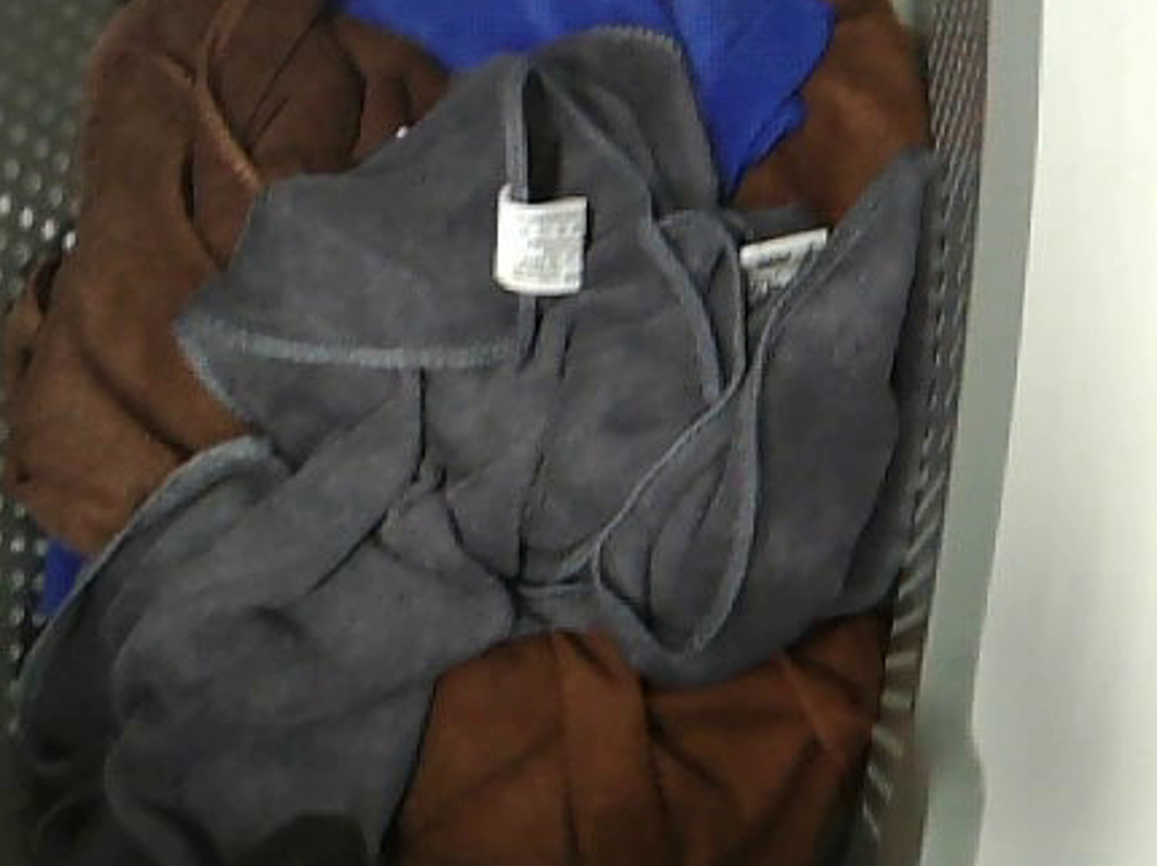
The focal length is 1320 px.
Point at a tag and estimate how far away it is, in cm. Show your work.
Position in the image: (539, 238)
Endpoints: (538, 295), (542, 203)
Size in the image = sqrt((542 - 538)**2 + (295 - 203)**2) = 92 px
True size ~ 2.5 cm
Distance = focal length * true size / size in the image = 1320 * 2.5 / 92 = 35.9 cm
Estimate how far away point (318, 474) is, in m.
0.37
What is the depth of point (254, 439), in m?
0.37
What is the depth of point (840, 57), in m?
0.40
